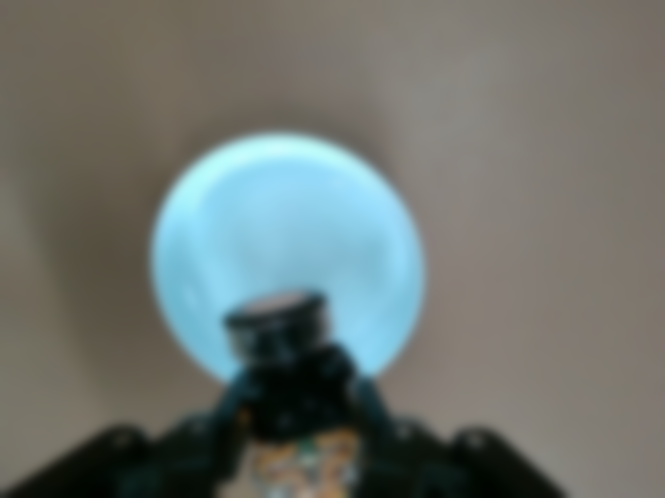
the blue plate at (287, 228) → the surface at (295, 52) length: 4.4 in.
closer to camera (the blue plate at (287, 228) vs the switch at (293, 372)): The switch.
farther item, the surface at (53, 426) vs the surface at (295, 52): The surface at (53, 426).
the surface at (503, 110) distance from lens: 9.6 in.
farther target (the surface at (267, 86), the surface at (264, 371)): The surface at (267, 86).
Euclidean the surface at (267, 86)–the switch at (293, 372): 7.7 in.
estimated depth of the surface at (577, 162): 9.7 in.
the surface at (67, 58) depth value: 10.5 in.
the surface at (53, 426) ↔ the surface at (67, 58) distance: 11.7 in.
